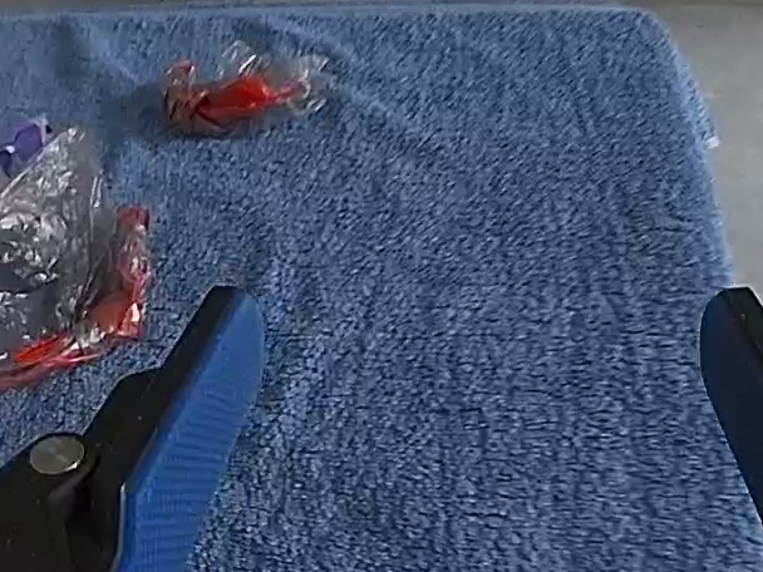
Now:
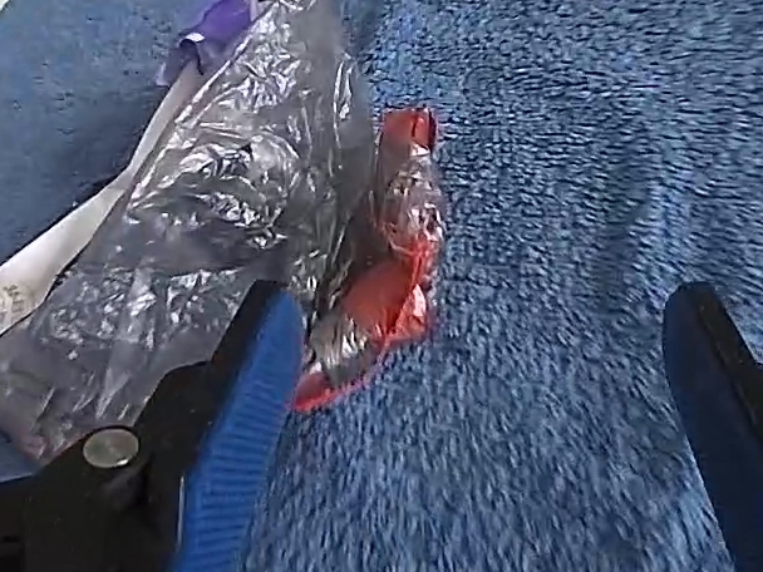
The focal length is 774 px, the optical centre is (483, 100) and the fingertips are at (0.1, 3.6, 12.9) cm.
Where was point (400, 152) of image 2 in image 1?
[129, 227]
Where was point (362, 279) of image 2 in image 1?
[103, 301]
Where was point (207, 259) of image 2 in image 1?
[11, 283]
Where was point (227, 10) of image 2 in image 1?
[27, 135]
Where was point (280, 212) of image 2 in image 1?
[55, 260]
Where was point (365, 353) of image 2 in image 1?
[104, 342]
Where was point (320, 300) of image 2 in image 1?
[77, 312]
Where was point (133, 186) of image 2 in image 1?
out of view
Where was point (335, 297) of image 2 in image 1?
[86, 311]
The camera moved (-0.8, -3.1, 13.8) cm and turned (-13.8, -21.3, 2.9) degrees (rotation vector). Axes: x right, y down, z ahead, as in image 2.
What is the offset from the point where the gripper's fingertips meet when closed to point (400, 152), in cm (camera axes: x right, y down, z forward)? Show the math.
In image 1: (129, 227)
Lens distortion: too large to triangulate
Depth by eye ≈ 18.7 cm
Right of the camera = (x - centre x) · depth / focal length = (400 - 483) · 18.7 / 774 = -2.0 cm
Down from the camera = (y - centre y) · depth / focal length = (152 - 100) · 18.7 / 774 = 1.3 cm
From the fingertips = (right, down, depth) - fingertips = (-2.0, 1.3, 18.7) - (0.1, 3.6, 12.9) = (-2.1, -2.3, 5.8) cm
Between the fingers? no
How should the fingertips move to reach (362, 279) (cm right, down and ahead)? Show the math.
In image 1: (103, 301)
Lens distortion: too large to triangulate
Depth by eye ≈ 17.9 cm
Right of the camera ≈ -2.9 cm
Down from the camera ≈ 4.3 cm
From the fingertips = (right, down, depth) - fingertips = (-2.9, 4.3, 17.9) - (0.1, 3.6, 12.9) = (-3.0, 0.7, 5.0) cm
Between the fingers? no
